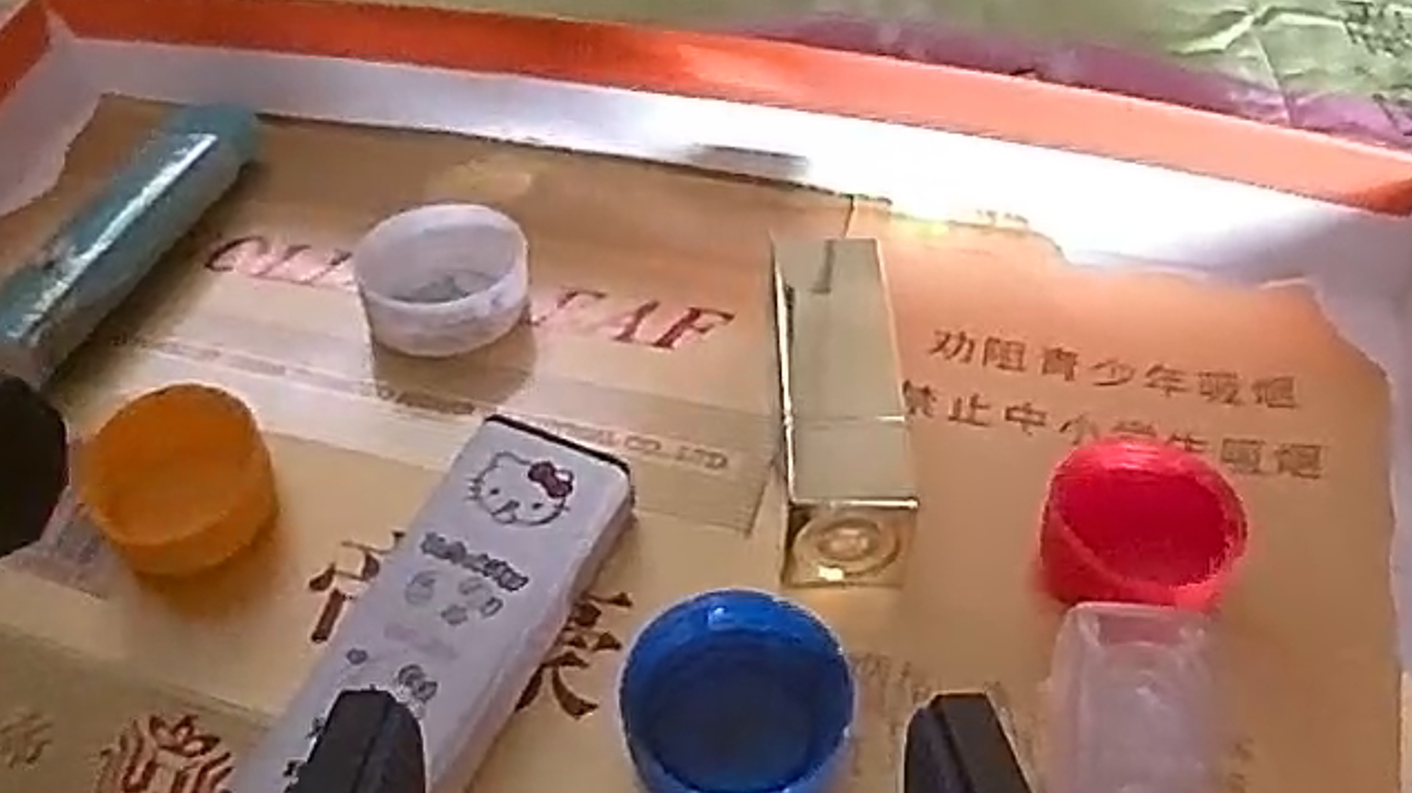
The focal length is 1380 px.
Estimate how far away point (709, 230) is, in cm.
25.8
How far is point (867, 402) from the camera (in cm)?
20.0
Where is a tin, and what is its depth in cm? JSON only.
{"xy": [457, 609], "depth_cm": 18.4}
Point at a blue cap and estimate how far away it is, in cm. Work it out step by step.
Pixel: (736, 702)
Edges: (626, 747), (852, 672)
Apparent size = sqrt((852 - 626)^2 + (747 - 672)^2) = 238 px
Physical size: about 3.1 cm
Distance from the camera = focal length * physical size / apparent size = 1380 * 3.1 / 238 = 18.0 cm
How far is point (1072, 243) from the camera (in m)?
0.25
